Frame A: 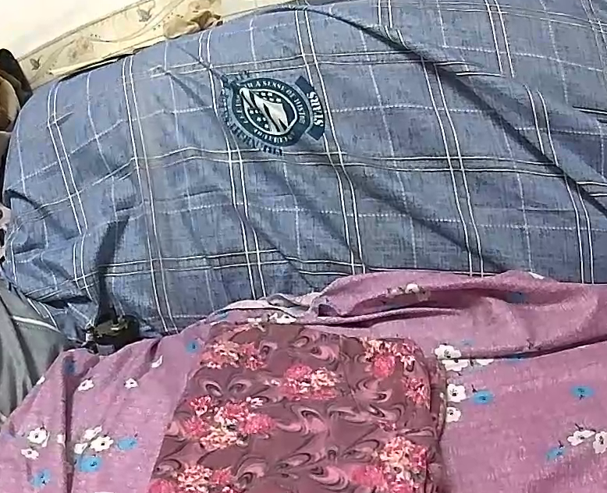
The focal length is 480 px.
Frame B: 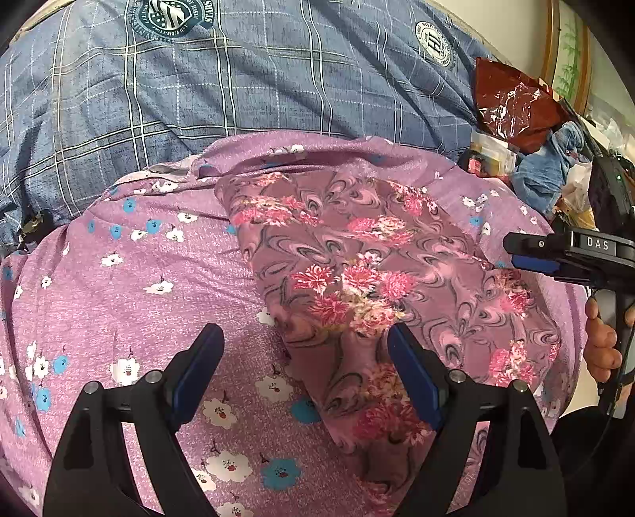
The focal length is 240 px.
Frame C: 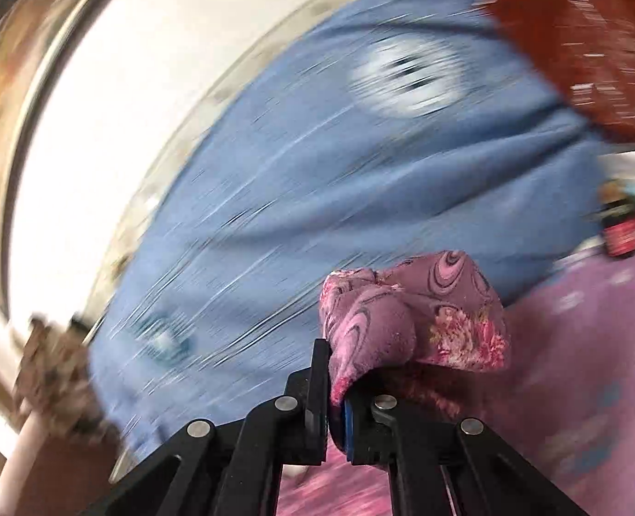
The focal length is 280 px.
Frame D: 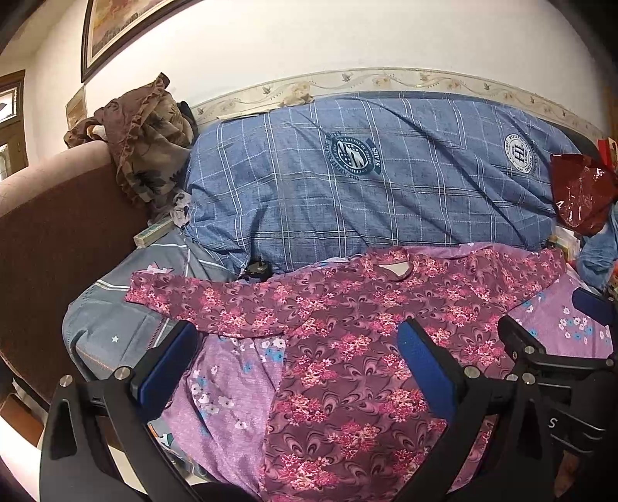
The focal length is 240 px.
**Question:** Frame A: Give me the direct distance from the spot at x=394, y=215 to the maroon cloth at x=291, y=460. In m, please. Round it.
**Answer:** 0.36 m.

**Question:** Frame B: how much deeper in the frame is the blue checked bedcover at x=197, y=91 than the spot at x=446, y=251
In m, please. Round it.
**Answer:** 0.06 m.

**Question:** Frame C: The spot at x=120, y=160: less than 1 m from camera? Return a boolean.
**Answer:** True

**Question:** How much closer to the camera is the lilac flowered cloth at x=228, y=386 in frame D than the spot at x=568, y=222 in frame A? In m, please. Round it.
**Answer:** 0.20 m.

